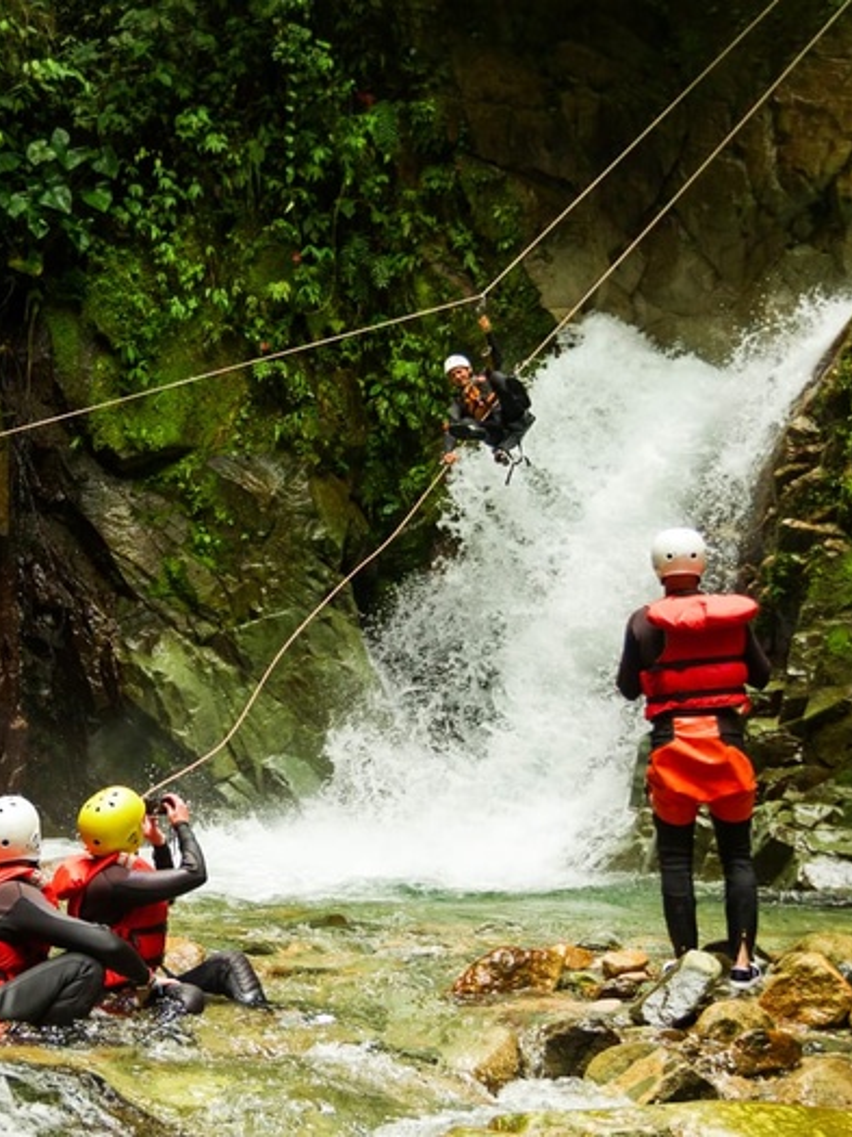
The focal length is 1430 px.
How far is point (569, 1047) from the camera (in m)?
4.88
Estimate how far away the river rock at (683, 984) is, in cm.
518.8
